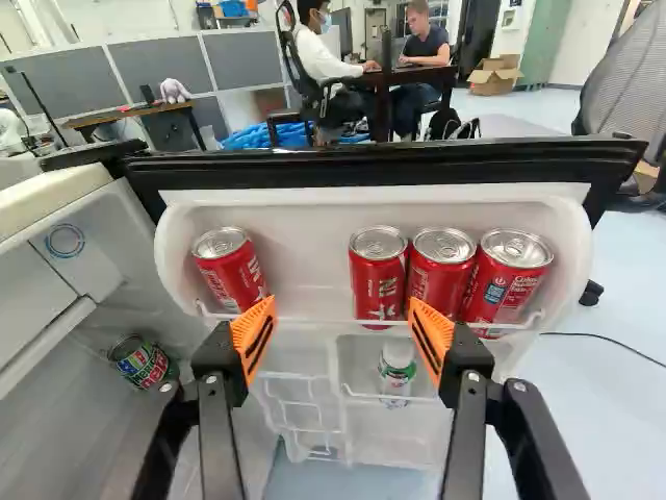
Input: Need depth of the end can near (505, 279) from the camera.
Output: 20.7 cm.
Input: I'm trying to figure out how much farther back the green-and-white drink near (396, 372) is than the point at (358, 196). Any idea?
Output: 9.9 cm.
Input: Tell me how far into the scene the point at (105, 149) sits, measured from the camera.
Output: 24.0 cm.
